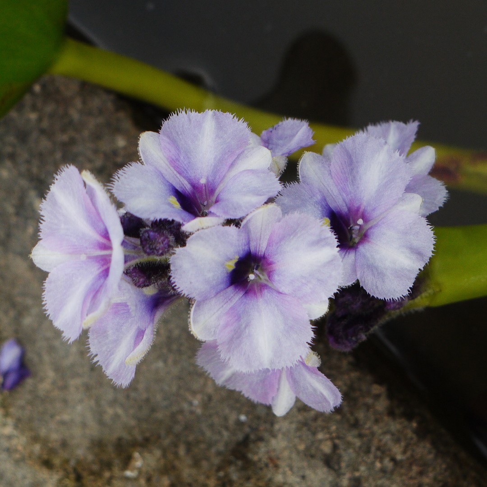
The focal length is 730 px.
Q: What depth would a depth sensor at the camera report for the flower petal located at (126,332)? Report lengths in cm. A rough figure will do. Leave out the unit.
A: 17
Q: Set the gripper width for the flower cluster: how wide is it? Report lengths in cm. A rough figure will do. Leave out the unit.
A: 9
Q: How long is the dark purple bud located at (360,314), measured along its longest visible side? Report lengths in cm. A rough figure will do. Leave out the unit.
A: 3
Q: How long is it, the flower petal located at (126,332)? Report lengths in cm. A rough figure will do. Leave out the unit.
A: 2
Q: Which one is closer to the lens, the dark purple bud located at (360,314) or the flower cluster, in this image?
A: flower cluster
